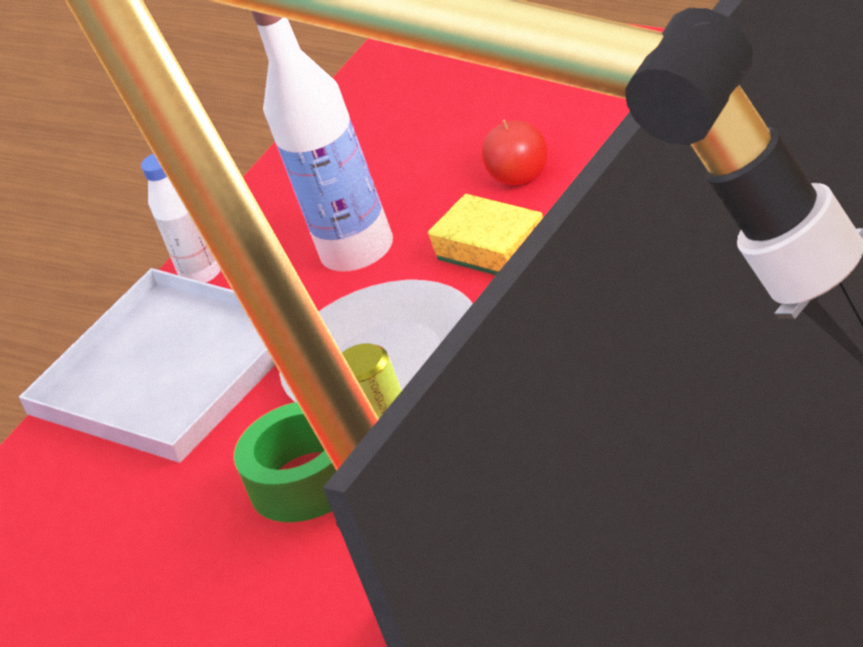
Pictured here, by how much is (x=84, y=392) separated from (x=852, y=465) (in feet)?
2.51

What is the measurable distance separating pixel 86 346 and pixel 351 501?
959 mm

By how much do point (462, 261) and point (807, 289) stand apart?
3.096 feet

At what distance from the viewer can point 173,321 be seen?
11.380 feet

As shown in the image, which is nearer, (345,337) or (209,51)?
(345,337)

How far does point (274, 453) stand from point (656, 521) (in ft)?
1.52

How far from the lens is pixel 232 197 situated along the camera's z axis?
2.77 m

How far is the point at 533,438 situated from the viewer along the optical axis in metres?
2.74

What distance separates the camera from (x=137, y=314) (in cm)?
349.4

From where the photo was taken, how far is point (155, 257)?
198.19 inches

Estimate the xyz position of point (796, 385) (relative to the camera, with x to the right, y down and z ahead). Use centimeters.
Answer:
(32.1, 5.4, 307.4)

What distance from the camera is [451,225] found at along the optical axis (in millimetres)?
3403

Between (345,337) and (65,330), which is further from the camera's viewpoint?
(65,330)

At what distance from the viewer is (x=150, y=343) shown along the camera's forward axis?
11.318ft

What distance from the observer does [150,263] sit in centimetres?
502.6

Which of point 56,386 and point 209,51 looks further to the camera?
point 209,51

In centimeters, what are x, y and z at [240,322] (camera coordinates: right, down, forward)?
(-18.8, -0.1, 343.5)
